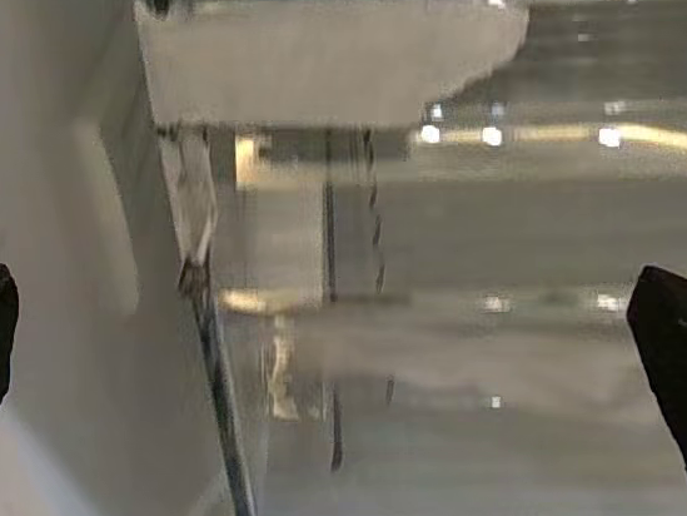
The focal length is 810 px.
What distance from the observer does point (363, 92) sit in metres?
0.131

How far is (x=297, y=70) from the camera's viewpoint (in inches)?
5.02

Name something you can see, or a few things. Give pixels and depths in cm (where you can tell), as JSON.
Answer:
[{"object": "white tape scrap", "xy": [320, 56], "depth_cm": 12.7}, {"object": "fridge drawer", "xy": [583, 386]}]

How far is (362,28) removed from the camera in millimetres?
125

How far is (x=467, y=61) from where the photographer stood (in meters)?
0.130
